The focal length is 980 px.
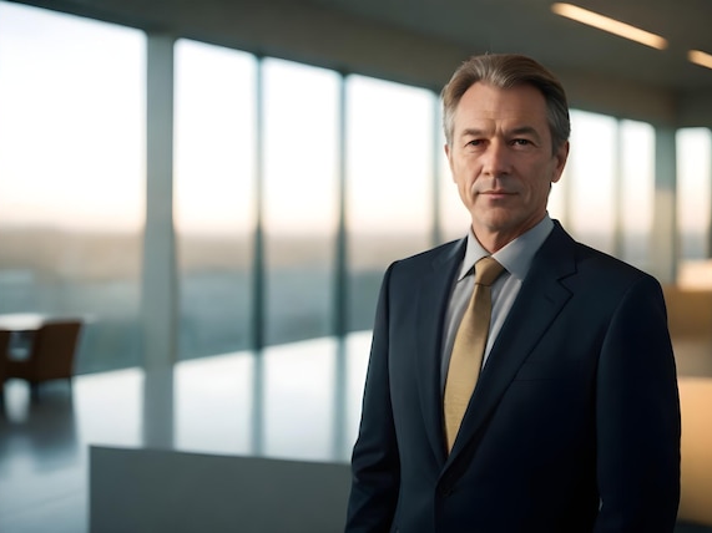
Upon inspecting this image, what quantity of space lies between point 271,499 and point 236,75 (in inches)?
327

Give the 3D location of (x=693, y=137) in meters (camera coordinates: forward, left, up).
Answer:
(15.09, -5.19, 1.98)

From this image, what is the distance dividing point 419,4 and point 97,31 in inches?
146

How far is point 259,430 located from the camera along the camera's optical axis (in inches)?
195

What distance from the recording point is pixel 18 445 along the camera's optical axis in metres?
6.84

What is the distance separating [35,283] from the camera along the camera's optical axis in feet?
33.9

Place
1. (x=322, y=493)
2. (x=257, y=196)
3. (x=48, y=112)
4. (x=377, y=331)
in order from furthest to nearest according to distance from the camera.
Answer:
(x=257, y=196)
(x=48, y=112)
(x=322, y=493)
(x=377, y=331)

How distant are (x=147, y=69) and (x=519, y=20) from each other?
14.8 ft

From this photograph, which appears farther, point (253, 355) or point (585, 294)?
point (253, 355)

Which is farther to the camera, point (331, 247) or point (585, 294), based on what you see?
point (331, 247)

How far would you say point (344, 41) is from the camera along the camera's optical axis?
12008 millimetres

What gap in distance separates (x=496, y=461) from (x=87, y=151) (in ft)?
31.8

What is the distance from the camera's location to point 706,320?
849 cm

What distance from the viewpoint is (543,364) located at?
59.9 inches

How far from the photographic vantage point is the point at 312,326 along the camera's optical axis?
42.7 feet

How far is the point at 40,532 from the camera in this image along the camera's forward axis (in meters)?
4.75

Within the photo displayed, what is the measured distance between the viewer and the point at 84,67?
10459 millimetres

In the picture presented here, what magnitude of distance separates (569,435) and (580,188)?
15.0 meters

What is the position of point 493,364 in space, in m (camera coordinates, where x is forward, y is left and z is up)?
(1.54, -0.21, -0.15)

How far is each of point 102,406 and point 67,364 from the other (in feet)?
6.05

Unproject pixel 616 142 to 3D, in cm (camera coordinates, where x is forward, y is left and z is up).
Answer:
(1622, -430, 205)

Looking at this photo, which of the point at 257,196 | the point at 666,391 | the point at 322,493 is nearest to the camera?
the point at 666,391

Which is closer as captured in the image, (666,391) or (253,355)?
(666,391)
